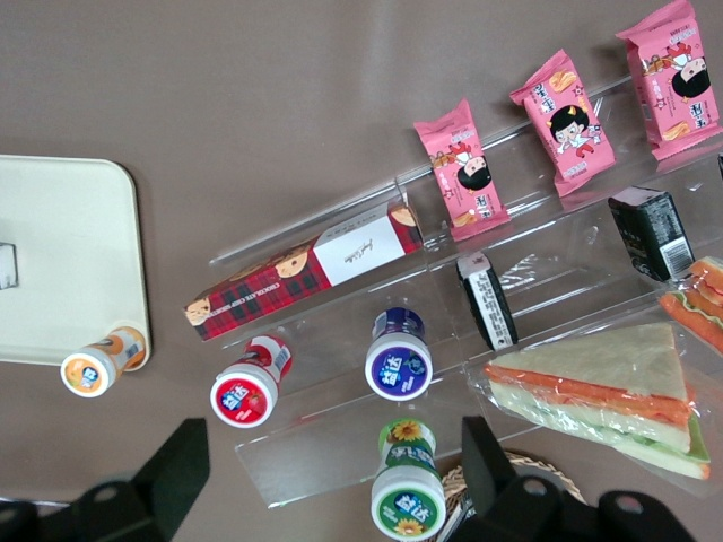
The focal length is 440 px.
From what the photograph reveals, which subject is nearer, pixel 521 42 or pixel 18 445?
pixel 521 42

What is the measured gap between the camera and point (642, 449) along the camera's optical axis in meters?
0.273

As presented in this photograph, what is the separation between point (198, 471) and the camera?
13.1 centimetres

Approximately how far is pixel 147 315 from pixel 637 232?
542 millimetres

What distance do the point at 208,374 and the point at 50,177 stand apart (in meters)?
0.303

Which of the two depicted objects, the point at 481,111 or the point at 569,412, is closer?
the point at 569,412

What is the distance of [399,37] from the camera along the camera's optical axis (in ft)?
1.458

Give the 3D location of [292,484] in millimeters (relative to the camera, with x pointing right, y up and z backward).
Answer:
(-73, -208, -422)

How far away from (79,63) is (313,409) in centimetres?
48.1

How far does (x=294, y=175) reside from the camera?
0.490 meters

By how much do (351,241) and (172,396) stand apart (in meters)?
0.369

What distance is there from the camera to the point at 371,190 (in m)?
0.486

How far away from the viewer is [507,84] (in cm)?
44.7

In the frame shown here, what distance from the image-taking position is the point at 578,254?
48.6 centimetres

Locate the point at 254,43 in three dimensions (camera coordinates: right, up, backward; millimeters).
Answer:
(-118, 242, -457)

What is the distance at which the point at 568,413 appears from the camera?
311 millimetres

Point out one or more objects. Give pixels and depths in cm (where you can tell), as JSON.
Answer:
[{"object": "plaid biscuit box", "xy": [299, 270], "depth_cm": 39.9}, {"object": "clear acrylic display shelf", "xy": [542, 283]}, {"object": "sandwich", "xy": [599, 398], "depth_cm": 29.3}]

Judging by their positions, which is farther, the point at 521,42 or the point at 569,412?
the point at 521,42
